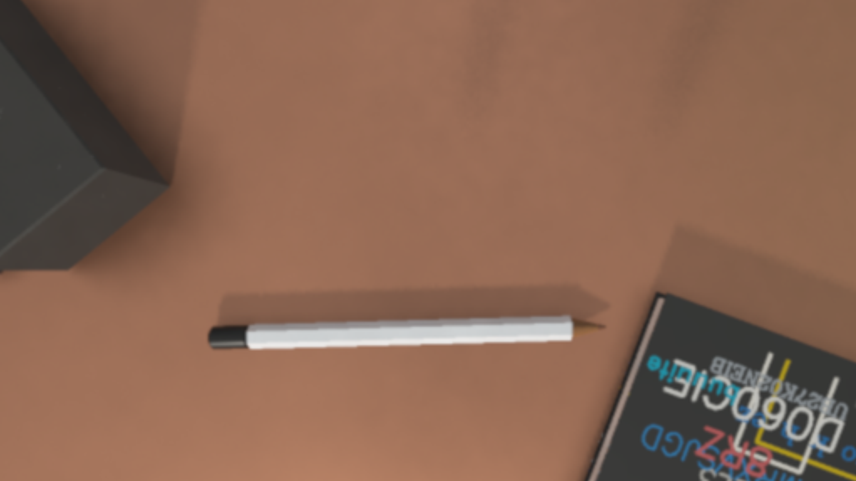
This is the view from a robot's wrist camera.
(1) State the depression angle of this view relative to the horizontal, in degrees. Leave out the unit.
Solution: 85
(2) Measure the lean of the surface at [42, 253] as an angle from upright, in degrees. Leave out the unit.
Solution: 0
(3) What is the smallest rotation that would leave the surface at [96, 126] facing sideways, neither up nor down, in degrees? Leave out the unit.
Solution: 0
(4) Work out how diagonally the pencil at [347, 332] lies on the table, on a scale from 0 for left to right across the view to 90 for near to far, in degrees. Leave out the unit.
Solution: 2
